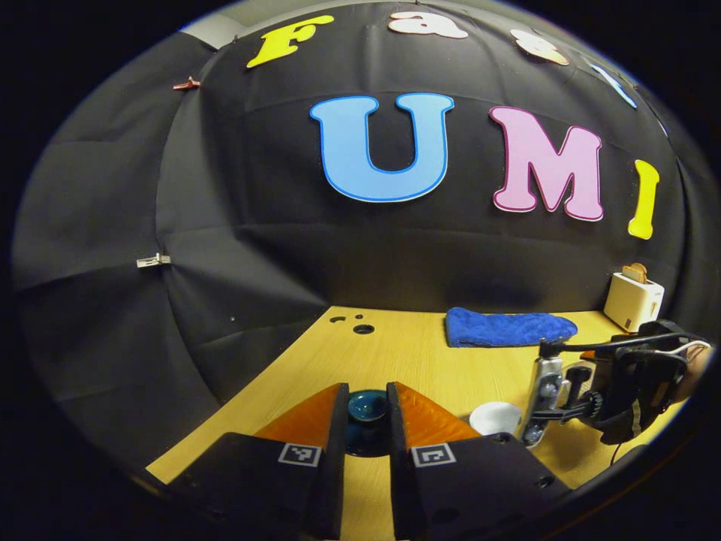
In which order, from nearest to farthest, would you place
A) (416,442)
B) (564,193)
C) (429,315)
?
1. (416,442)
2. (564,193)
3. (429,315)

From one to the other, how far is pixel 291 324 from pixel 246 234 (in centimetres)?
36.2

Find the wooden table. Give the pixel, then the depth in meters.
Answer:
(407, 353), 0.514 meters

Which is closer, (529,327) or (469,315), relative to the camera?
(529,327)

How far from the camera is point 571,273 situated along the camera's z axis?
52.1 centimetres

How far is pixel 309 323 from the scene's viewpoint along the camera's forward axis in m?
0.792

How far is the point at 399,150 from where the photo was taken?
1.620 ft

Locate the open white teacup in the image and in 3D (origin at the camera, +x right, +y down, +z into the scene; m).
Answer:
(496, 418), at (0.189, 0.235, 0.240)

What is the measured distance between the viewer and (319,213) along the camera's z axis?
599mm

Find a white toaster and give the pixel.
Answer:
(632, 299)

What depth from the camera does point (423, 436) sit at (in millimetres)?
74

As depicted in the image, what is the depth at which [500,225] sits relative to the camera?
1.724ft

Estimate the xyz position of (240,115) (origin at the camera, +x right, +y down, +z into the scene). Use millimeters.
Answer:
(-341, -498, 486)

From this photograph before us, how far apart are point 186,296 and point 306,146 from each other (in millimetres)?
542

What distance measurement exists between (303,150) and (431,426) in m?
0.627

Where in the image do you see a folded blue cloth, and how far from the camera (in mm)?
(508, 329), 545 mm

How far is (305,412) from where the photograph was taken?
0.326 feet

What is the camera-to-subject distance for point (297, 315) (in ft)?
2.524

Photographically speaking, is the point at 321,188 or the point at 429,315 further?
the point at 429,315

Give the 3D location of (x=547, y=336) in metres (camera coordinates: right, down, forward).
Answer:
(0.475, 0.187, 0.460)

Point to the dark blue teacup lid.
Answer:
(367, 409)

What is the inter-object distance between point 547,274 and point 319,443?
72.7 cm
